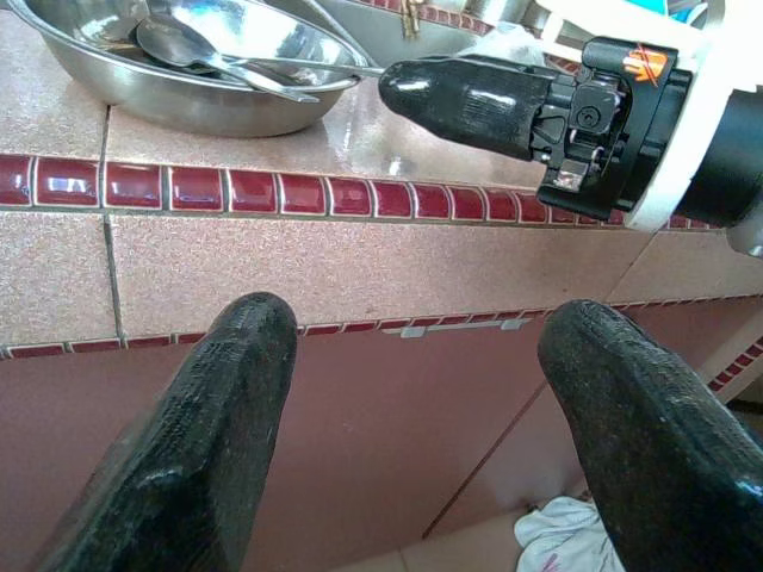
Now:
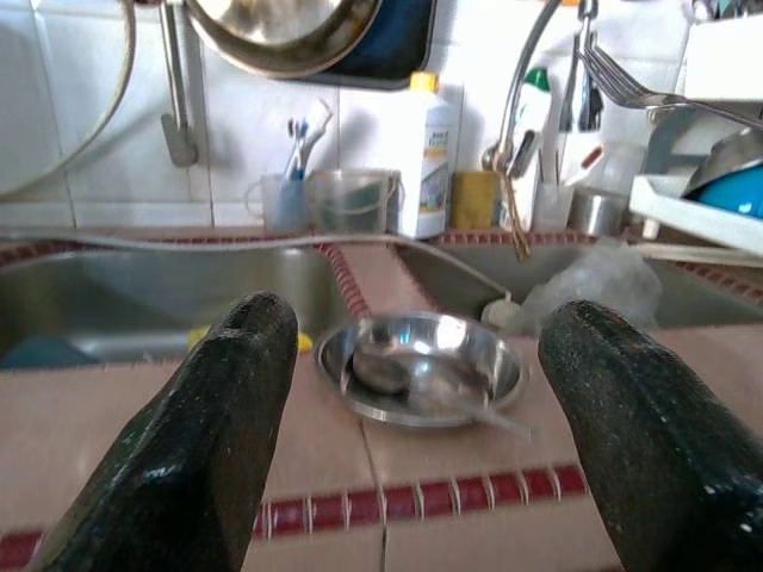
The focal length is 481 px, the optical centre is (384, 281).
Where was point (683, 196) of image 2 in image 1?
out of view
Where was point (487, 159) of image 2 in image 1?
out of view
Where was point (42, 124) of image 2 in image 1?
out of view
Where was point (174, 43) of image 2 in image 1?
out of view
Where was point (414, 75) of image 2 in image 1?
out of view
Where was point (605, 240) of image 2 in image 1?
[502, 27]
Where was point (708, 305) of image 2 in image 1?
hidden
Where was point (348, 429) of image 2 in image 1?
[84, 99]
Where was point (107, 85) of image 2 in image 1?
out of view
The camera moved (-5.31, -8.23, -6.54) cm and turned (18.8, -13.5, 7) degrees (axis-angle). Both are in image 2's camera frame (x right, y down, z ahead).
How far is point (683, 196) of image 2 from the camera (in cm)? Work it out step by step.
Same point in image 1: out of view, so can't triangulate
Estimated depth ≈ 74.3 cm
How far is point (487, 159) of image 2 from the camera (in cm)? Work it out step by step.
Same point in image 1: out of view, so can't triangulate
Estimated depth ≈ 76.1 cm
